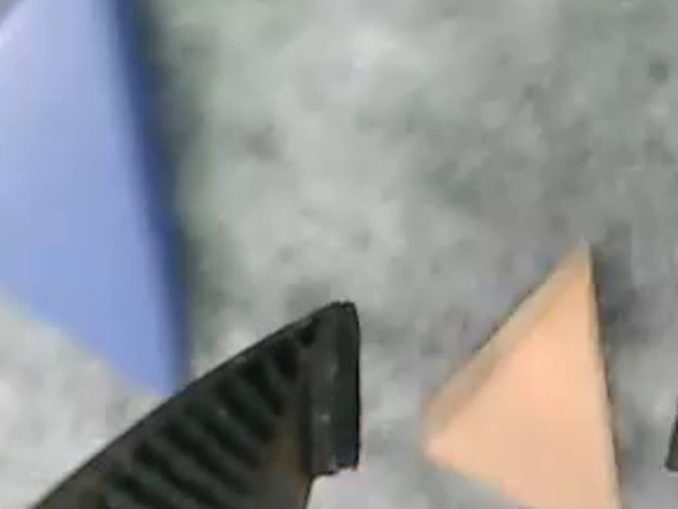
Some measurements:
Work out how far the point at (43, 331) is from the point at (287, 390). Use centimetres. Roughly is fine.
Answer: Approx. 5 centimetres.
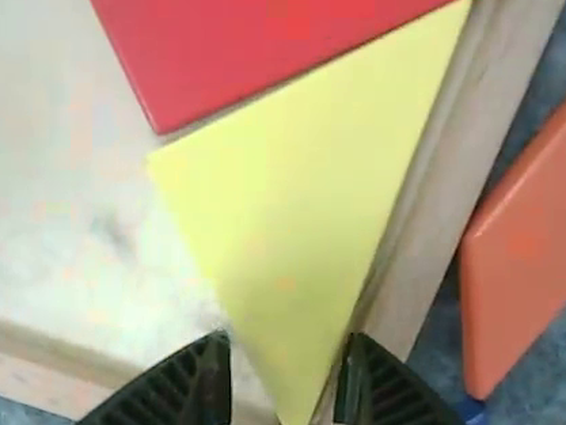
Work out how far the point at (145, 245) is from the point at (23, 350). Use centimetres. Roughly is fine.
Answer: Approx. 4 centimetres.
